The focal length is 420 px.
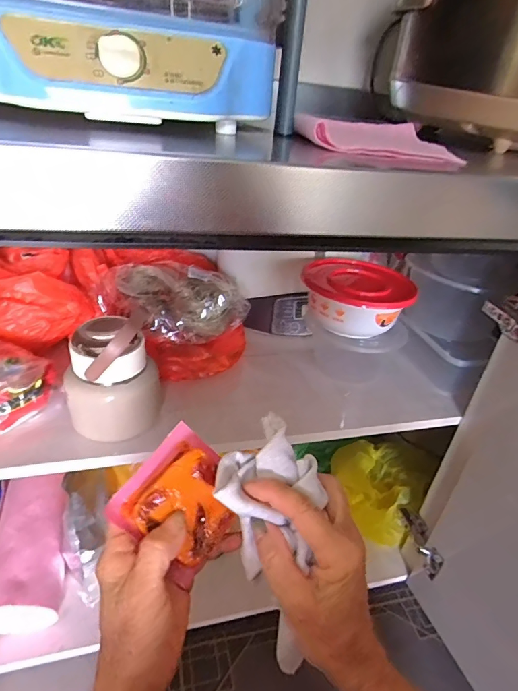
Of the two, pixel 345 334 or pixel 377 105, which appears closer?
pixel 345 334

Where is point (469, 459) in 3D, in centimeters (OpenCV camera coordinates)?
(31.8, 17.2, 62.8)

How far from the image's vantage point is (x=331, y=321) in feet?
1.979

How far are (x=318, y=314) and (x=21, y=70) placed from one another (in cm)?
43.5

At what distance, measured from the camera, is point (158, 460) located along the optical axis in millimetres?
312

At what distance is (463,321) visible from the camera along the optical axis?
68.6 cm

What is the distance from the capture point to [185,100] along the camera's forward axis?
0.338 metres

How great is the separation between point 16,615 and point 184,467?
0.531 meters

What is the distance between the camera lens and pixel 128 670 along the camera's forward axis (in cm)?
24.0

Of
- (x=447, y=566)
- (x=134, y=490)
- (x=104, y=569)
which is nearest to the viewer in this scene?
(x=104, y=569)

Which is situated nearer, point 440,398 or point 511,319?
point 511,319

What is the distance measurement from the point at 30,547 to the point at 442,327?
77.3 cm

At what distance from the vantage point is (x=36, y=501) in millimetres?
736

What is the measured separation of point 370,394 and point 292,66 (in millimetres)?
455

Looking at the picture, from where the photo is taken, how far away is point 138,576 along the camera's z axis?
25.7 cm

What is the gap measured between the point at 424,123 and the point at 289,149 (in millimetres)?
326

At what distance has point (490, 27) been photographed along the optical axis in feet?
1.727

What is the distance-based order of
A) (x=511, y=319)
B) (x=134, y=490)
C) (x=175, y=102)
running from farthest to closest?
(x=511, y=319) → (x=175, y=102) → (x=134, y=490)

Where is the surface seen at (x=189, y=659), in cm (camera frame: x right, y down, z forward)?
(-11.7, 53.1, 70.7)

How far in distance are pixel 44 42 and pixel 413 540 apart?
0.826 m

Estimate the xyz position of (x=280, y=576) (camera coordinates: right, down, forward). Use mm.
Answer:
(14, 144, 261)

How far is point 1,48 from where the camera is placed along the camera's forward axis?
1.009ft

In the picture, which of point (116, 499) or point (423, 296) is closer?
point (116, 499)
